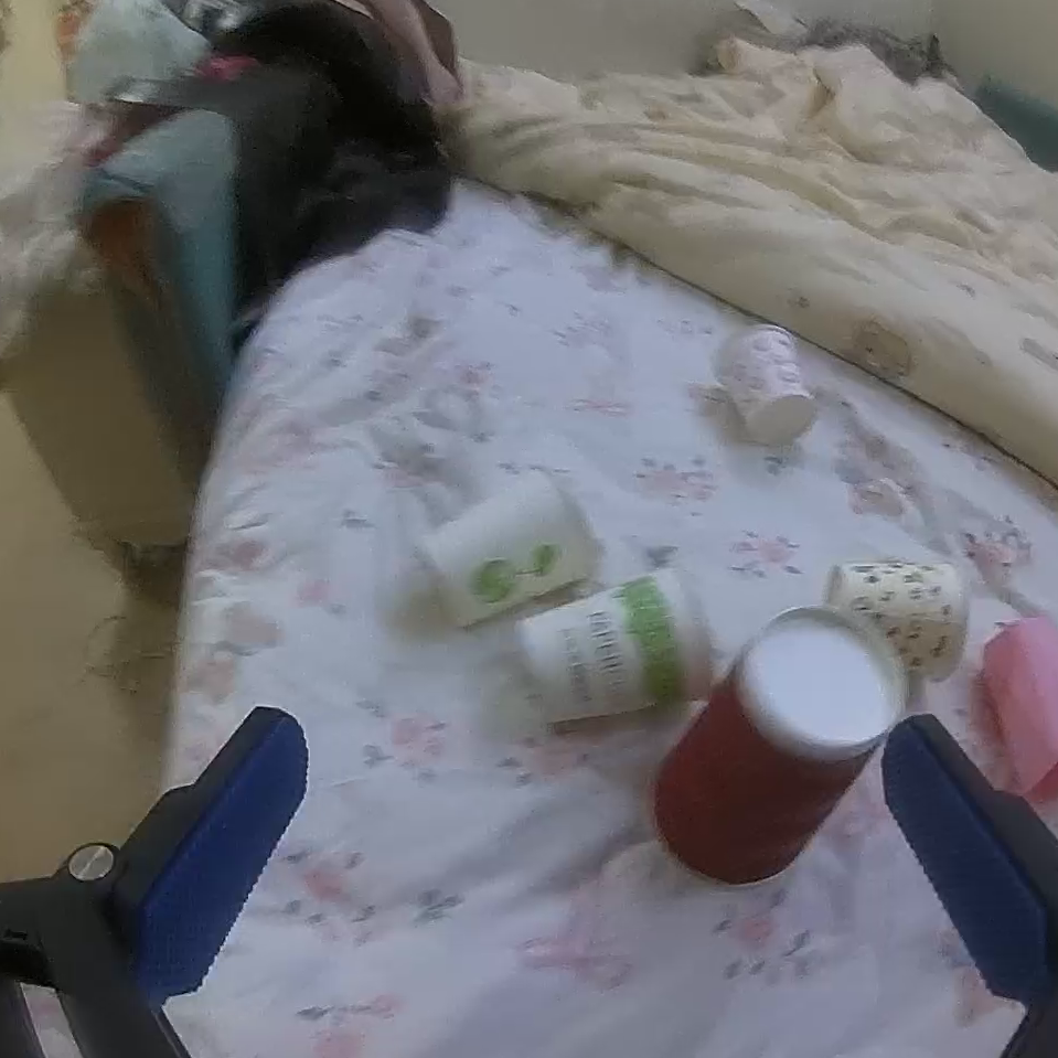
Would carrying the red paper cup @ x=761, y=766 to the small cup @ x=767, y=384 move it farther from the camera or closer to the camera?
farther
If the small cup @ x=767, y=384 is your reference, is the red paper cup @ x=761, y=766 up or down in this image?
down
